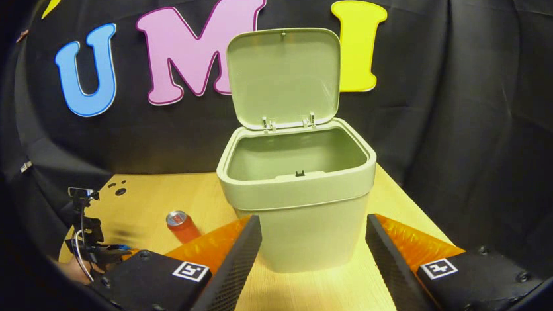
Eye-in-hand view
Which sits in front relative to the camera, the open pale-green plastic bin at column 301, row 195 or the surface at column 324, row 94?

The open pale-green plastic bin at column 301, row 195.

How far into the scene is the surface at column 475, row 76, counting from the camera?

Approximately 36.9 cm.

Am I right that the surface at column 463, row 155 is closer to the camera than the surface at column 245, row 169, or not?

No.

